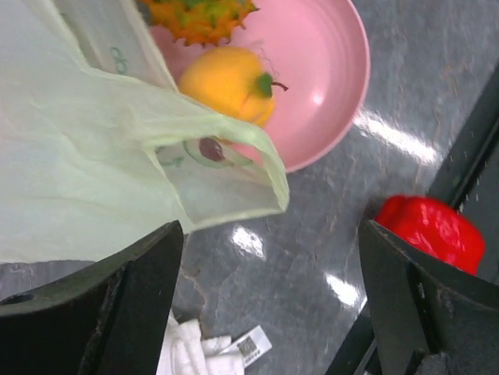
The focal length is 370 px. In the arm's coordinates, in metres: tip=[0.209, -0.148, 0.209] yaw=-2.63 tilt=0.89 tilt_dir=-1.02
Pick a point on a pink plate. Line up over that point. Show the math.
Pink plate: at (306, 33)
Going straight down, the gripper lands at: (278, 211)
Error right in the image: about 0.023 m
Error up in the image: about 0.159 m
Image right, in the arm's axes = (cos(yaw), sin(yaw)) = (cos(-2.63), sin(-2.63)) = (-0.872, -0.490)
Image up, in the arm's axes = (-sin(yaw), cos(yaw)) = (0.490, -0.872)
Move = error right * image right + error up * image up = 0.023 * (-0.872, -0.490) + 0.159 * (0.490, -0.872) = (0.058, -0.150) m
New position = tip + move = (0.209, -0.148) + (0.058, -0.150) = (0.267, -0.298) m
Length of the move = sqrt(0.058^2 + (-0.150)^2) = 0.161 m
Already lined up (within 0.02 m)? 0.161 >= 0.02, so no
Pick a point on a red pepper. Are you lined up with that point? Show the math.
Red pepper: at (422, 222)
Going straight down, the gripper lands at: (278, 211)
Error right in the image: about 0.111 m
Error up in the image: about -0.012 m
Image right, in the arm's axes = (cos(yaw), sin(yaw)) = (cos(-2.63), sin(-2.63)) = (-0.872, -0.490)
Image up, in the arm's axes = (-sin(yaw), cos(yaw)) = (0.490, -0.872)
Move = error right * image right + error up * image up = 0.111 * (-0.872, -0.490) + (-0.012) * (0.490, -0.872) = (-0.103, -0.044) m
New position = tip + move = (0.209, -0.148) + (-0.103, -0.044) = (0.106, -0.192) m
Length of the move = sqrt((-0.103)^2 + (-0.044)^2) = 0.112 m
Lined up (within 0.02 m)? 0.112 >= 0.02, so no
